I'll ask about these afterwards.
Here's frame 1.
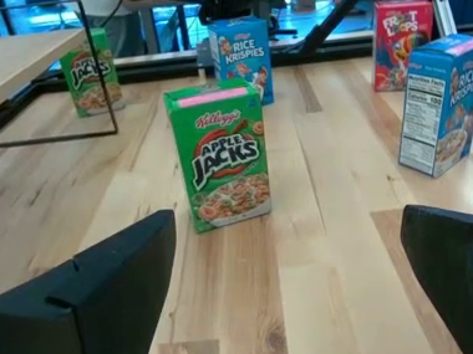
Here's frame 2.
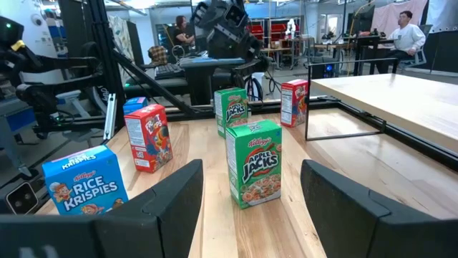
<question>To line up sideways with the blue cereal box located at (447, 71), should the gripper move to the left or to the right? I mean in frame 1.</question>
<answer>Right</answer>
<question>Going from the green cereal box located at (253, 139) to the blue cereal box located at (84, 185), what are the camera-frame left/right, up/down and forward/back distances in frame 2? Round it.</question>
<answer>Left by 20 centimetres, down by 5 centimetres and back by 5 centimetres</answer>
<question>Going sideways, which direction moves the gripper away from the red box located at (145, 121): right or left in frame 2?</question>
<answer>Right</answer>
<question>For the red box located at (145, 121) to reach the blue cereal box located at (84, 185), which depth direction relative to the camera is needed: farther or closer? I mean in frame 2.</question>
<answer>Closer</answer>
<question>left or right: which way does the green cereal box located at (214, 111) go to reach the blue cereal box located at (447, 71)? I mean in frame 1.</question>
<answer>Right</answer>
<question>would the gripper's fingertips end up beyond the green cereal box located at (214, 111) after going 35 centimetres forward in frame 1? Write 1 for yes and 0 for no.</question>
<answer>1</answer>
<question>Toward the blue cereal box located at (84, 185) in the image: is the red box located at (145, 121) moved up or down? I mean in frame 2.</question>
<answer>Down</answer>
